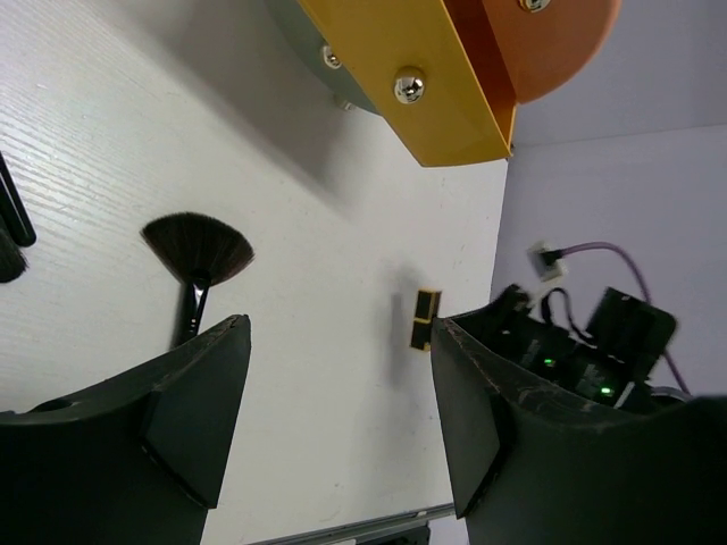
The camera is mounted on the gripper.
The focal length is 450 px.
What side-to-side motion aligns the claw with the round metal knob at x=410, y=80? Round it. Right: 4 cm
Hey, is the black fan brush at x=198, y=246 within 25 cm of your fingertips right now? Yes
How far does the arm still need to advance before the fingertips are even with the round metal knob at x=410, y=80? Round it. About 20 cm
